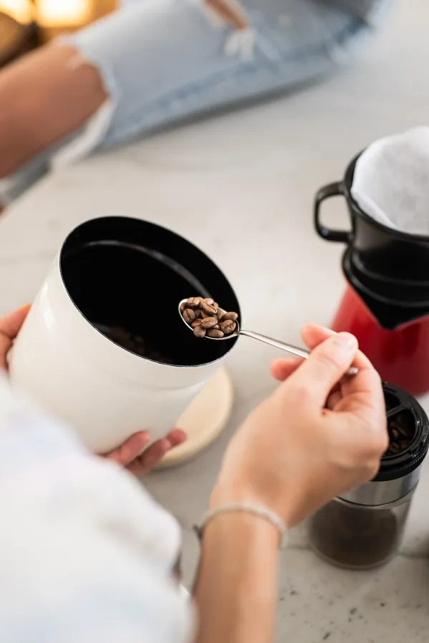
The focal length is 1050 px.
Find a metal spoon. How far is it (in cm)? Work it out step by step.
Position in the image: (261, 338)
Endpoints: (179, 313), (357, 371)
Size in the image = sqrt((357 - 179)^2 + (371 - 313)^2) = 187 px
Actual size ≈ 13.0 cm
Depth = focal length * actual size / size in the image = 1050 * 13.0 / 187 = 73.0 cm
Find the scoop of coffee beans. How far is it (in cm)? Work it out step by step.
Position in the image: (208, 318)
Endpoints: (181, 305), (235, 330)
Size in the image = sqrt((235 - 181)^2 + (330 - 305)^2) = 60 px
Actual size ≈ 4.4 cm
Depth = focal length * actual size / size in the image = 1050 * 4.4 / 60 = 77.0 cm
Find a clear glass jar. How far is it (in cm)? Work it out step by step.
Position in the image: (359, 532)
Endpoints: (310, 541), (405, 524)
Size in the image = sqrt((405 - 310)^2 + (541 - 524)^2) = 97 px
Actual size ≈ 7.2 cm
Depth = focal length * actual size / size in the image = 1050 * 7.2 / 97 = 77.9 cm
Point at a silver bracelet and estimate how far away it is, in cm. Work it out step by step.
Position in the image: (246, 510)
Endpoints: (204, 514), (284, 522)
Size in the image = sqrt((284 - 204)^2 + (522 - 514)^2) = 80 px
Actual size ≈ 4.9 cm
Depth = focal length * actual size / size in the image = 1050 * 4.9 / 80 = 64.3 cm
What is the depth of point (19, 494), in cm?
54.4
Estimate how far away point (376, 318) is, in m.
0.855
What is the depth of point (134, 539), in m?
0.564
